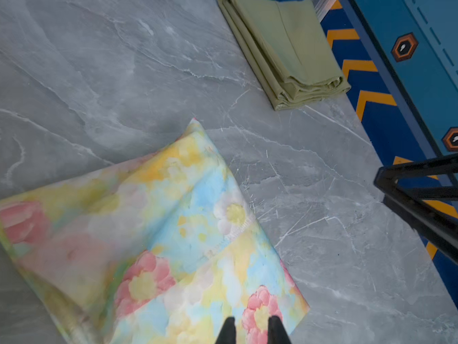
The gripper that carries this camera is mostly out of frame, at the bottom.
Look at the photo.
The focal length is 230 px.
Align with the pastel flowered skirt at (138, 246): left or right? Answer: Left
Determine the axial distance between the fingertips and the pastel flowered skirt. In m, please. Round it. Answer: 0.08 metres
